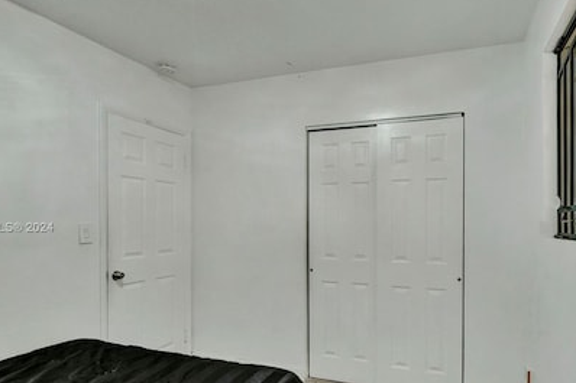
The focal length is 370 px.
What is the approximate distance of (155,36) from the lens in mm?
2772

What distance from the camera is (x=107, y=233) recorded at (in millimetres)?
2868

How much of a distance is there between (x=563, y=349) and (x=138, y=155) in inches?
121

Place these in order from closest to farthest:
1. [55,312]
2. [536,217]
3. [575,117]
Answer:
[575,117], [536,217], [55,312]

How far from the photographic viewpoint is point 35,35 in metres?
2.55

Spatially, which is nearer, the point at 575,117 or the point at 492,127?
the point at 575,117

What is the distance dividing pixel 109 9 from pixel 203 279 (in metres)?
2.18

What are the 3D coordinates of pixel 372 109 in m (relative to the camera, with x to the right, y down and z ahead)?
(0.68, -0.63, 2.93)

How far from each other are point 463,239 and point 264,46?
1.99 metres

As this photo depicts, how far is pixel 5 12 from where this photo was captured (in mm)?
2416

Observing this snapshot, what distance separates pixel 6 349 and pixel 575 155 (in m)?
3.12

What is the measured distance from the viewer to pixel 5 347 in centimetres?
221

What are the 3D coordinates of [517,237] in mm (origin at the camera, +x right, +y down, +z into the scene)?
(1579, 320, 2352)

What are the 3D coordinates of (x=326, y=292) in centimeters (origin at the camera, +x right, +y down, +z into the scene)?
(33, 85, 301)

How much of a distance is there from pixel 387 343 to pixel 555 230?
57.9 inches

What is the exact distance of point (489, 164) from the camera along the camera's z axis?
98.3 inches

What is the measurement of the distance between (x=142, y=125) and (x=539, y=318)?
3125 mm

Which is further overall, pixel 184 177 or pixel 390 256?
pixel 184 177

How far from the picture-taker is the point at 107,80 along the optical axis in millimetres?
2971

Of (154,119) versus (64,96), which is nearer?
(64,96)

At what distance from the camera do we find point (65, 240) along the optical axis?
8.55 feet

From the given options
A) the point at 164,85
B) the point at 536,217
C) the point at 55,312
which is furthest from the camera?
the point at 164,85

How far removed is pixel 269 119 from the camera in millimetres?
3344
